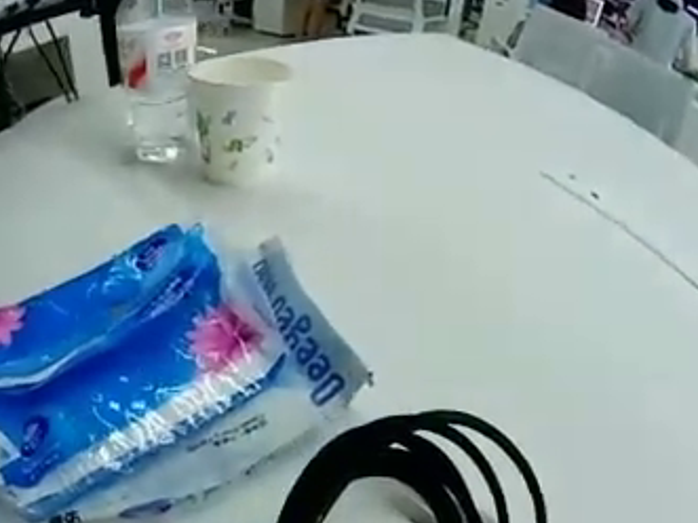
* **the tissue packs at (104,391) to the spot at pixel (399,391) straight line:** 0.128 m.
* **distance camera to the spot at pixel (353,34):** 2.761 m.
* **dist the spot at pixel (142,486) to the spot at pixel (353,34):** 3.096 m.
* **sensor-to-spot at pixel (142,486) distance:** 0.132 m.
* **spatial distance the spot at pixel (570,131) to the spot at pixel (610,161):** 0.075 m.
